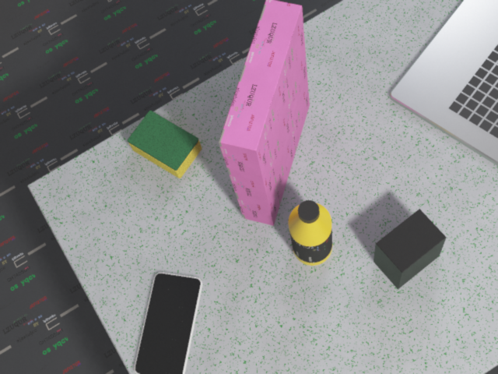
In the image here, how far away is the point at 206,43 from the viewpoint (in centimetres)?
219.8

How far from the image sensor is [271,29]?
1111 millimetres

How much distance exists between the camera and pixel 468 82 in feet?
4.481

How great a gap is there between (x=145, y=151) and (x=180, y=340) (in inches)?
12.17

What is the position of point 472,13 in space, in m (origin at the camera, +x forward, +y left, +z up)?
(1.412, -0.379, 0.293)

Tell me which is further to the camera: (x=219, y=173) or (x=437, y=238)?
(x=219, y=173)

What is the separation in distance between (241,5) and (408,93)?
0.962m

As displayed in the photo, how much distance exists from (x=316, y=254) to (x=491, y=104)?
1.276 feet

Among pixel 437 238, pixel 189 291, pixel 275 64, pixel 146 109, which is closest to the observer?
pixel 275 64

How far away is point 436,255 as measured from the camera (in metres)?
1.254

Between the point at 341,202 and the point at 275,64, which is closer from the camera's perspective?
the point at 275,64

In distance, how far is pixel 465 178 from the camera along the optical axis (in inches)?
51.91

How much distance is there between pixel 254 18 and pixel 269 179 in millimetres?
1110

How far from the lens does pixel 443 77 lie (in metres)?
1.374

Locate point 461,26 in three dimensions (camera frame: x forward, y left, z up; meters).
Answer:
(1.405, -0.359, 0.271)

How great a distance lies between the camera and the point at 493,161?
1315 millimetres

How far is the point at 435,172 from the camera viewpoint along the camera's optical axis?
1.327m
